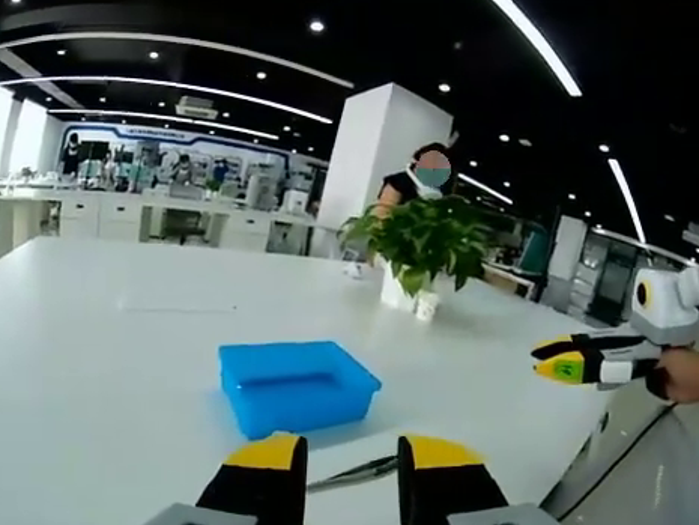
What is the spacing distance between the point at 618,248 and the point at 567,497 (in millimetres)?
5609

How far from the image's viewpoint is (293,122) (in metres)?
5.502

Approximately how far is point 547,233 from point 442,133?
252.7 cm

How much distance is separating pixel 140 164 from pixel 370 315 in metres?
5.344

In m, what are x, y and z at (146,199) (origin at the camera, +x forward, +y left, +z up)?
(2.320, 1.753, 0.591)

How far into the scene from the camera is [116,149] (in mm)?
4107

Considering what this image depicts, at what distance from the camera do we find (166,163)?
465.3 centimetres

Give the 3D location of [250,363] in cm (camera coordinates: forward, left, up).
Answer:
(37.3, 12.6, -12.5)

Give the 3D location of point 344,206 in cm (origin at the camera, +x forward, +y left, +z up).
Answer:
(374.4, 5.3, 66.4)

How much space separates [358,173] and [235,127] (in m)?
3.125

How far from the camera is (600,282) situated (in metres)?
4.109

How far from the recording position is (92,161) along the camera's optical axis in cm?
373.0

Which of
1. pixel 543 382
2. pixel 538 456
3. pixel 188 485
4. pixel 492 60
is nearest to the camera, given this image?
pixel 188 485

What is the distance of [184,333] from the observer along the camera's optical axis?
453mm

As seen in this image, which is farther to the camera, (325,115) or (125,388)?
(325,115)

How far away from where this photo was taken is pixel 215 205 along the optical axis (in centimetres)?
292.0

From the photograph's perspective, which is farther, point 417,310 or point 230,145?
point 230,145

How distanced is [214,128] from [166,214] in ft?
8.678

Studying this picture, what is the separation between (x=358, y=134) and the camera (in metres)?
3.690

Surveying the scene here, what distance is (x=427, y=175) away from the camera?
171.0 cm

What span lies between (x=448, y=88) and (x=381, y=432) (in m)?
3.889

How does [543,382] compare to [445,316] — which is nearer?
[543,382]

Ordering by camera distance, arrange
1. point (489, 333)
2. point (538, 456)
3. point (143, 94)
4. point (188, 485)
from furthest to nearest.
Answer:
point (143, 94), point (489, 333), point (538, 456), point (188, 485)
